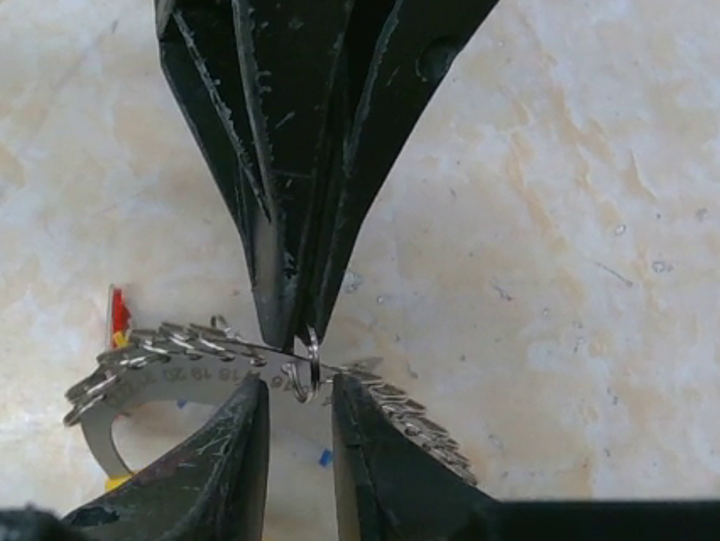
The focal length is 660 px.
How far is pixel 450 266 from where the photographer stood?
27.7 cm

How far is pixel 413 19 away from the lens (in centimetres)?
10.8

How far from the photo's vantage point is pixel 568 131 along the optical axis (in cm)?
31.3

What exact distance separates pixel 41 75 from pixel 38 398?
0.413ft

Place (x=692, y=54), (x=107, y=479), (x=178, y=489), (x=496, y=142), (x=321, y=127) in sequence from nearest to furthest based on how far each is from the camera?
1. (x=178, y=489)
2. (x=321, y=127)
3. (x=107, y=479)
4. (x=496, y=142)
5. (x=692, y=54)

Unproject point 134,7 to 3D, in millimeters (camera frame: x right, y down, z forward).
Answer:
(-94, -109, 273)

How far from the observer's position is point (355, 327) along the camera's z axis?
0.258 m

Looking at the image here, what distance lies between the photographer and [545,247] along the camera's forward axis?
0.291 m

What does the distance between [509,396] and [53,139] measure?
0.670 feet

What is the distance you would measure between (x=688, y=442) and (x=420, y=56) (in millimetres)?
238

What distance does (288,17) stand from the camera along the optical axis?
0.329 ft

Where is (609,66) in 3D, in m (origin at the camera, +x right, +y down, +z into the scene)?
(0.120, -0.098, 0.331)

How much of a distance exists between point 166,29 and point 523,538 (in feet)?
0.464

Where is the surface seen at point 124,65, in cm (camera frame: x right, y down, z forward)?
(-9.5, -8.3, 26.4)

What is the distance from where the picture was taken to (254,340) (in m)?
0.246

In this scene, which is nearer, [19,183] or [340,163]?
[340,163]

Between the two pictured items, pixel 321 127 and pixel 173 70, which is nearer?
pixel 321 127

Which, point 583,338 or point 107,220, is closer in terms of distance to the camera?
point 107,220

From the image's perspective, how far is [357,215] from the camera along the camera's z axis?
0.455 feet

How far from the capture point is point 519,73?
1.036ft

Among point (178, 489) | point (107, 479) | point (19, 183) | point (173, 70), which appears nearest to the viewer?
point (178, 489)

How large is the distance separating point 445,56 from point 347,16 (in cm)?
2.2

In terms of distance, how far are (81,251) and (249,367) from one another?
11.2 centimetres
